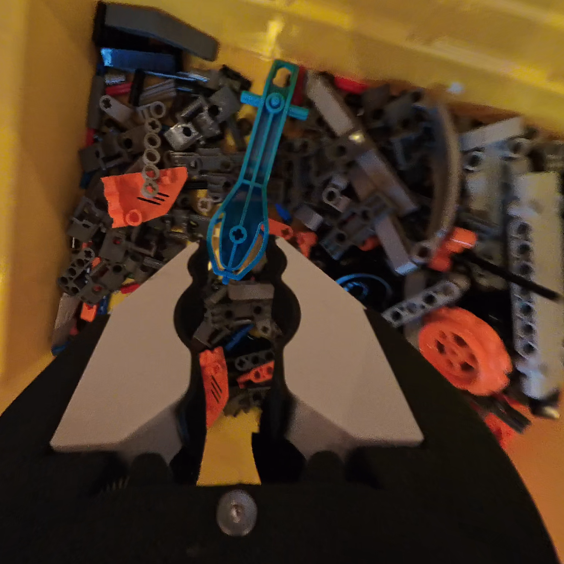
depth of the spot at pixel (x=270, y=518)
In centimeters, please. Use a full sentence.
The spot at pixel (x=270, y=518) sits 5.1 cm from the camera.
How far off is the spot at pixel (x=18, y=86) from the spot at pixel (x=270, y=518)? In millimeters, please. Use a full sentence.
Taking depth into account, the spot at pixel (x=270, y=518) and the spot at pixel (x=18, y=86) are 162 mm apart.
